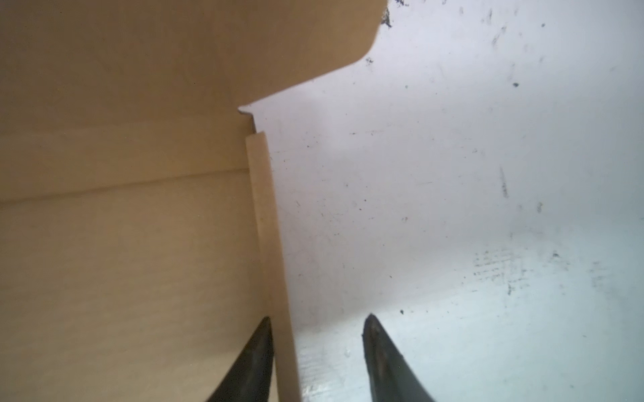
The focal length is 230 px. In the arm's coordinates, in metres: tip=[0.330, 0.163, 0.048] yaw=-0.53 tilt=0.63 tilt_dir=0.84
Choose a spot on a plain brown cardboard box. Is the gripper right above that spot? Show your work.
Plain brown cardboard box: at (142, 274)
Spot straight below the gripper: (308, 299)
Offset right in the picture: about -0.090 m
Offset up in the picture: about 0.017 m
Picture right, in the arm's axes = (cos(yaw), sin(yaw)) = (cos(-0.53), sin(-0.53)) = (0.863, -0.506)
Picture up, in the arm's axes = (-sin(yaw), cos(yaw)) = (0.506, 0.863)
Move = offset right * picture right + offset up * picture up = -0.090 * (0.863, -0.506) + 0.017 * (0.506, 0.863) = (-0.069, 0.060) m
Goal = tip + move = (0.330, 0.163) + (-0.069, 0.060) = (0.261, 0.223) m
Length of the move = sqrt((-0.069)^2 + 0.060^2) = 0.091 m
Lined up (within 0.02 m)? 0.091 >= 0.02, so no
